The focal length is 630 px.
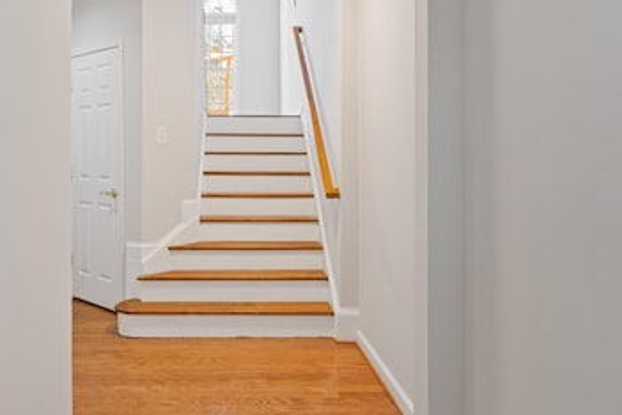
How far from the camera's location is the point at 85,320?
4.51 meters

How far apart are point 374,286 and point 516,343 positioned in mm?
1771

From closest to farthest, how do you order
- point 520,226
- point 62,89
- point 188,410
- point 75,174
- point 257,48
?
1. point 520,226
2. point 62,89
3. point 188,410
4. point 75,174
5. point 257,48

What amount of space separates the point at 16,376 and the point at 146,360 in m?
1.87

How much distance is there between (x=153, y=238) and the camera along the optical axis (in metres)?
4.64

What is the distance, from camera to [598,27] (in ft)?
4.64

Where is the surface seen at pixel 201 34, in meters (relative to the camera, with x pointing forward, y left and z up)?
(5.57, 0.99, 1.56)

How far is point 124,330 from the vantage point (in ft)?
13.3

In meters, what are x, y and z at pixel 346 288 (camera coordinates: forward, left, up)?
(4.04, -0.21, -0.50)

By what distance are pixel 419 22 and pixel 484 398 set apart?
1290 mm

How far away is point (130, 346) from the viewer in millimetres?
3852

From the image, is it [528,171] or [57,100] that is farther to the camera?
[57,100]

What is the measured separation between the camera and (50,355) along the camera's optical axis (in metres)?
2.10

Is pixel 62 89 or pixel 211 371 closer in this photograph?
pixel 62 89

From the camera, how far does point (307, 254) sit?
15.1 feet

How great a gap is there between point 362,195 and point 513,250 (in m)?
2.01

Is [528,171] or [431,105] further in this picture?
[431,105]

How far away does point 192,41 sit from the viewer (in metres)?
4.90

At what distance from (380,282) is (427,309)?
1.23 metres

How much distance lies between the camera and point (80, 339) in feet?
13.1

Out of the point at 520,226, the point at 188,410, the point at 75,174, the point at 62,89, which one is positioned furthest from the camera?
the point at 75,174

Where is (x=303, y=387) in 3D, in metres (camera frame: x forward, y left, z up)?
(3.25, 0.05, -0.90)

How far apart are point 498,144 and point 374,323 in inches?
73.7
